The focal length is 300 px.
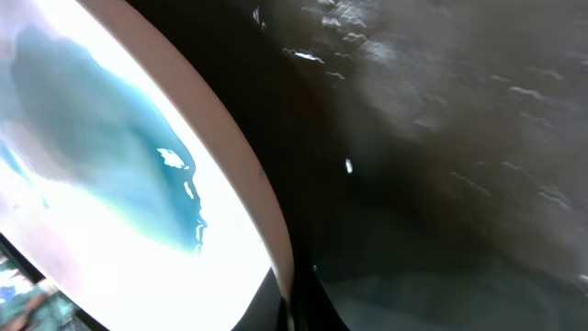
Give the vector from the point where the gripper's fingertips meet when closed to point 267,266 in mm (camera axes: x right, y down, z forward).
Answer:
(-8, -1, 5)

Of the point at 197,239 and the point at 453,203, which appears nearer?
the point at 453,203

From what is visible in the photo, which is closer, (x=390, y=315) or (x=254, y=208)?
(x=254, y=208)

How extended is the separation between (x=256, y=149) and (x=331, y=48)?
1.34 inches

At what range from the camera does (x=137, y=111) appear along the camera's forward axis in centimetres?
9.4

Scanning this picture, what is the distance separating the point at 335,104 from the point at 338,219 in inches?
1.26

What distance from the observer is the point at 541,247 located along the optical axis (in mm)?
56

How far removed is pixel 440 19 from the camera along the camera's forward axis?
0.047 metres

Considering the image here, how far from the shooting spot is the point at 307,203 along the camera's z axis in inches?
3.23

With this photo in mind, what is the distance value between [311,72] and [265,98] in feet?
0.050

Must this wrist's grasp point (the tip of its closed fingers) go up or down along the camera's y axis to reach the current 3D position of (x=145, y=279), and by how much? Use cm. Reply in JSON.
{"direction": "down", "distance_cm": 2.6}

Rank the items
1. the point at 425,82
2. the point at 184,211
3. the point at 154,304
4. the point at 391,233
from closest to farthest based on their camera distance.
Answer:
the point at 425,82 → the point at 391,233 → the point at 184,211 → the point at 154,304

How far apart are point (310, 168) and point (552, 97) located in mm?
48

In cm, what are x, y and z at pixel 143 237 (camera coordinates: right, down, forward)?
(-6.9, 3.4, 13.8)

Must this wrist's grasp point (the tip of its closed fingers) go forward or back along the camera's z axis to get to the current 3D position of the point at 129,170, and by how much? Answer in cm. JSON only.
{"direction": "forward", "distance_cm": 2.0}

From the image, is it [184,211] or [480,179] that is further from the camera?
[184,211]

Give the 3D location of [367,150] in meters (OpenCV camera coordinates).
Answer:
(0.017, -0.003, 0.064)

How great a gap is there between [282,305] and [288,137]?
1.55 inches

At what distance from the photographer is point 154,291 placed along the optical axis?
6.07 inches

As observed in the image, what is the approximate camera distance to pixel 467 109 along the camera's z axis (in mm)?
51

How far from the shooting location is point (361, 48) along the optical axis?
0.181 ft

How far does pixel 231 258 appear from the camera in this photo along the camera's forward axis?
0.361 ft

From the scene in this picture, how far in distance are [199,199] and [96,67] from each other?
5.3 cm

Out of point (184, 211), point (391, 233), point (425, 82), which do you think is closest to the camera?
point (425, 82)

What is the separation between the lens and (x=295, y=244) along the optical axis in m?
0.093

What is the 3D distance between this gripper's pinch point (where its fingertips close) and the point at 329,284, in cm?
1.3

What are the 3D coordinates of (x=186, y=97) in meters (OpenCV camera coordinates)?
(-0.023, -0.014, 0.065)
